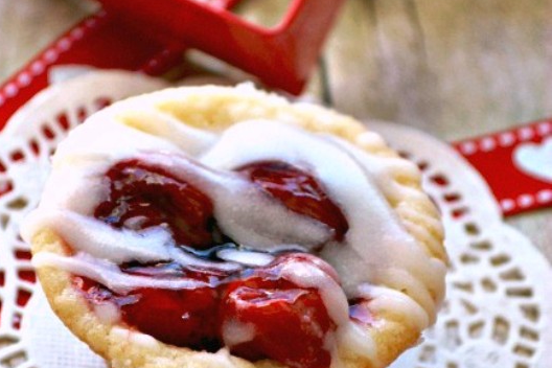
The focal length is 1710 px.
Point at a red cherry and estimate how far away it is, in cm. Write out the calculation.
Pixel: (157, 203)
Opposite edges: (107, 182), (215, 229)
Size in pixels = sqrt((215 - 107)^2 + (229 - 182)^2) = 118 px
Actual size: about 1.8 cm
Distance = focal length * actual size / size in pixels = 1710 * 1.8 / 118 = 26.1 cm
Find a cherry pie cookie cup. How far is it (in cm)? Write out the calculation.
Pixel: (236, 256)
Opposite edges: (29, 215), (440, 300)
Size in pixels = sqrt((440 - 29)^2 + (300 - 215)^2) = 420 px
Actual size: about 6.4 cm
Distance = focal length * actual size / size in pixels = 1710 * 6.4 / 420 = 26.1 cm
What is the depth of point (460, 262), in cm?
29.0
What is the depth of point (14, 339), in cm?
27.3
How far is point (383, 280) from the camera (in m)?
0.261
